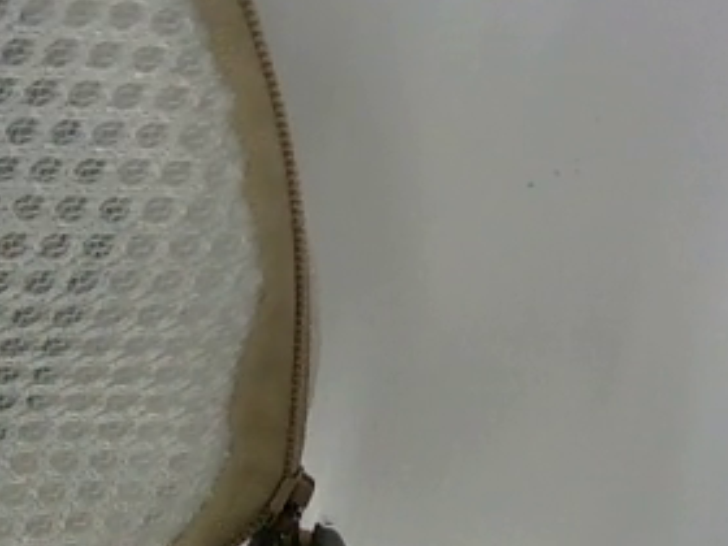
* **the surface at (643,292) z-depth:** 27.1cm
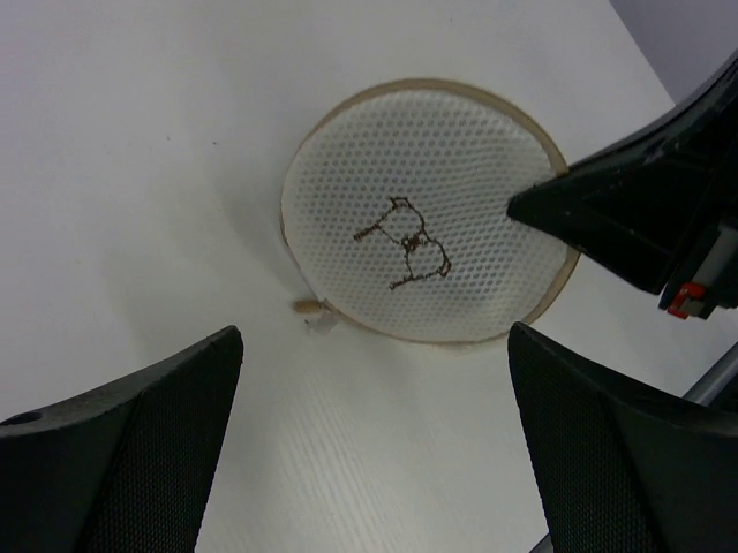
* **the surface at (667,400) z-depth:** 8.7cm
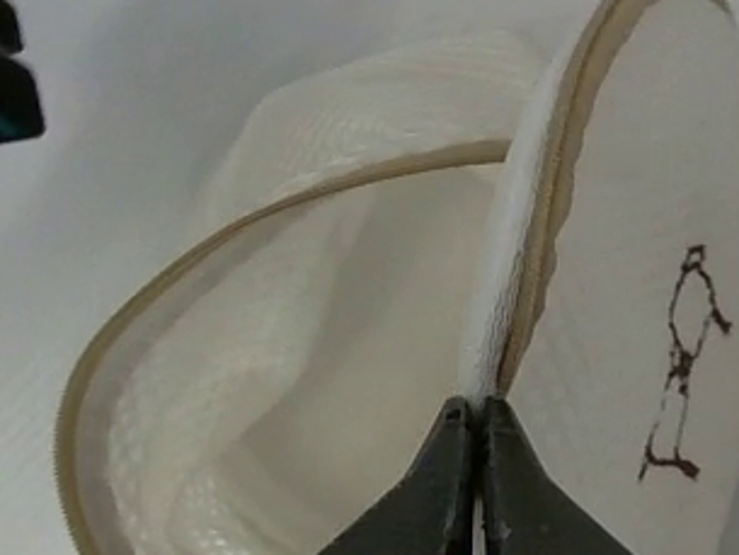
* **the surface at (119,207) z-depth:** 33.5cm
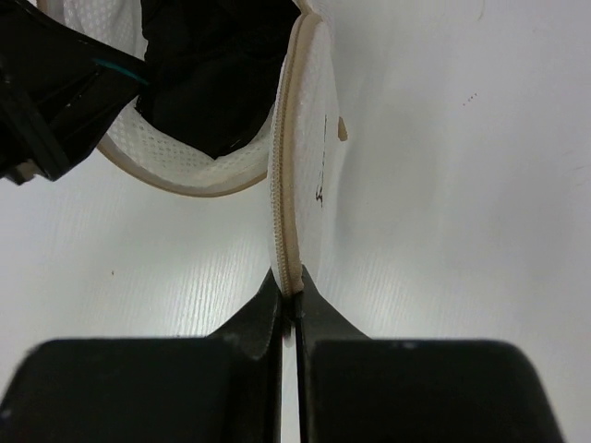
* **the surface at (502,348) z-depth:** 3.4cm
